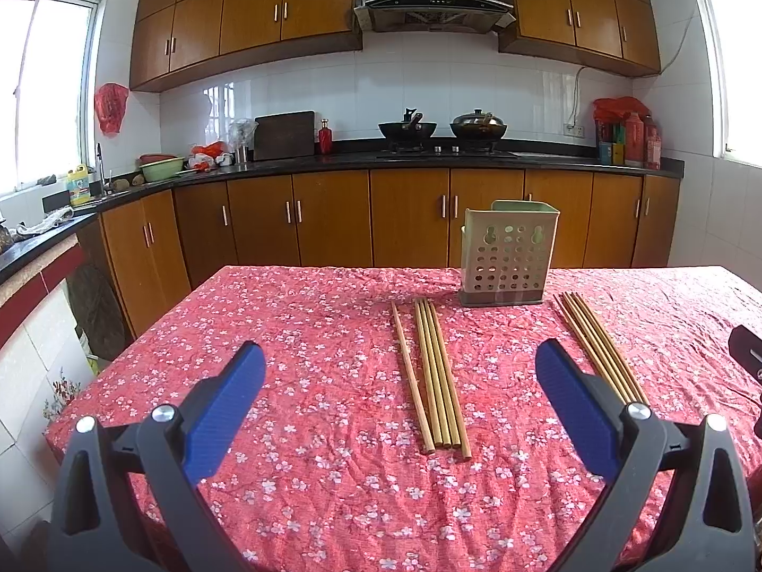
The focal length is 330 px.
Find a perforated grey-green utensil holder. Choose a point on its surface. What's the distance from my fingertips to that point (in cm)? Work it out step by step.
Where the fingertips would meet: at (401, 338), depth ~ 13.1 cm
Perforated grey-green utensil holder: at (508, 241), depth ~ 42.2 cm
Forward = object depth - fingertip depth = 42.2 - 13.1 = 29.1 cm
Right of the fingertips ~ 14.2 cm
Down from the fingertips ~ -5.1 cm
Distance = sqrt(forward**2 + right**2 + down**2) = sqrt(29.1**2 + 14.2**2 + (-5.1)**2) = 32.8 cm
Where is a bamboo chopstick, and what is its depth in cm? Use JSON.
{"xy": [419, 306], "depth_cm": 45.9}
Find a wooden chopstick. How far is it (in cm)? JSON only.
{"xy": [404, 349], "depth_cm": 36.1}
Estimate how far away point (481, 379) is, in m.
0.312
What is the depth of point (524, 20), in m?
1.380
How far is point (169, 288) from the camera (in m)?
1.459
